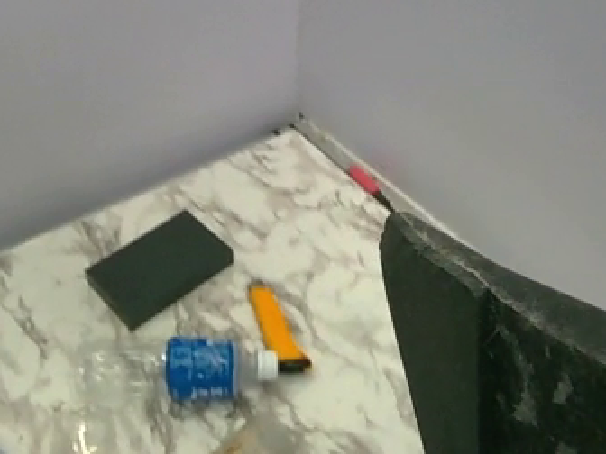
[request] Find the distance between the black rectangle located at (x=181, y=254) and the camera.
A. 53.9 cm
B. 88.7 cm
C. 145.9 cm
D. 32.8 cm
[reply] B
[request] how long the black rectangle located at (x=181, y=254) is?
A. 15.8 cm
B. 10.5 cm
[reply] A
